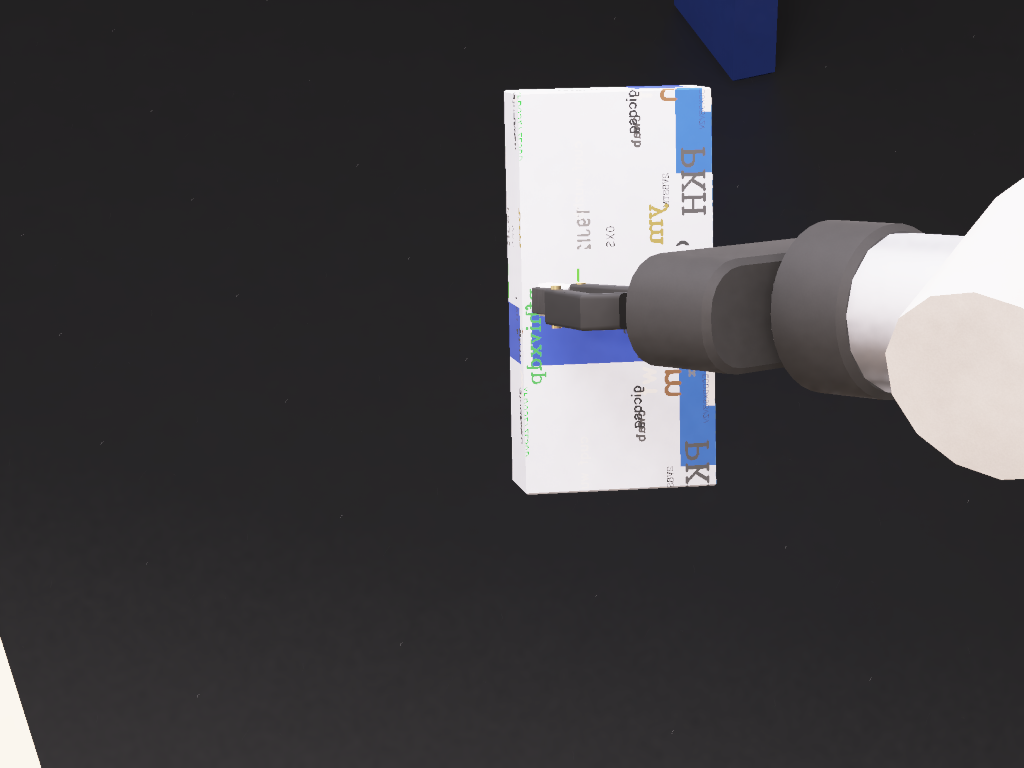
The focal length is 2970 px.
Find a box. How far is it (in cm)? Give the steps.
Position in the image: (597, 227)
Opposite edges: (607, 87), (616, 489)
Span in pixels = √((616 − 607)² + (489 − 87)²) = 402 px
Real span ≈ 18.2 cm
Distance = focal length × real span ÷ span in pixels = 2970 × 18.2 ÷ 402 = 134.5 cm
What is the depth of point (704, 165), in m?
1.336
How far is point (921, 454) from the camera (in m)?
2.830
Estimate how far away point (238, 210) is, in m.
3.173
